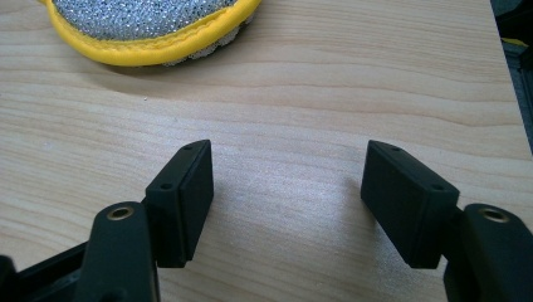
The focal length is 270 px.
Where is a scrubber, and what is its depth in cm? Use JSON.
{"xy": [126, 33], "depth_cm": 11.9}
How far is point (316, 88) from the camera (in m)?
0.134
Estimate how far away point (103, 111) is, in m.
0.128
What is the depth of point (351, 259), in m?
0.098
